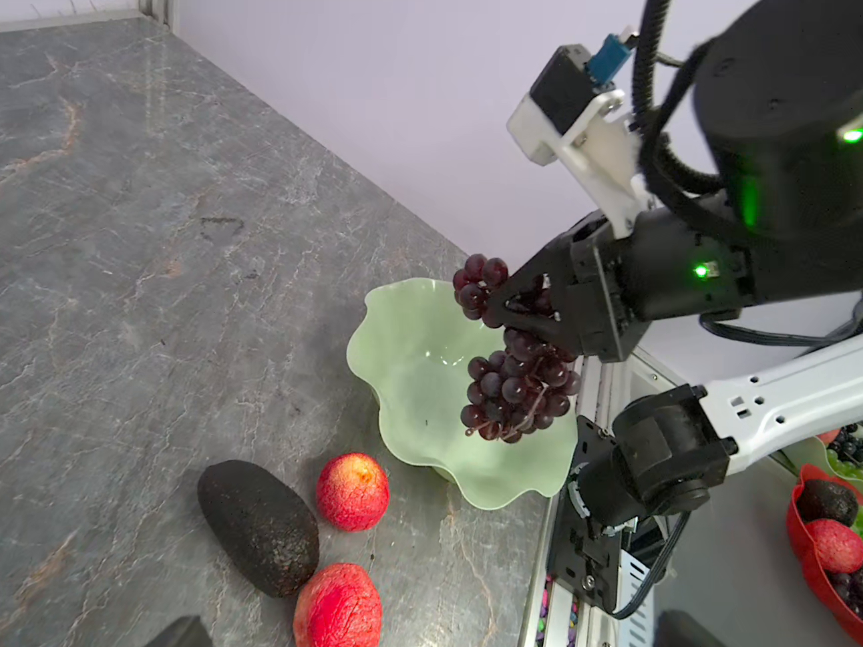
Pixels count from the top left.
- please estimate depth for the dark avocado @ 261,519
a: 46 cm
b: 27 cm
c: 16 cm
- b
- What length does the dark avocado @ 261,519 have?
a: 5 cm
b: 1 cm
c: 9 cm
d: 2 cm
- c
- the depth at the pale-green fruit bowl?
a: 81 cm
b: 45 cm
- b
